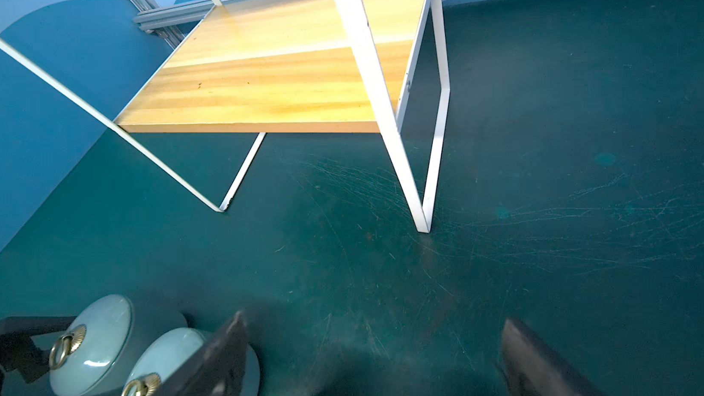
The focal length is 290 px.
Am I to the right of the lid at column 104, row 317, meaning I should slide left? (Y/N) Y
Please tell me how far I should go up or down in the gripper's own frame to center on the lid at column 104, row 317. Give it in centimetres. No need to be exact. It's 13 centimetres down.
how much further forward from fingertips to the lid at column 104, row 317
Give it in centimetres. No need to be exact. Looks like 12 centimetres.
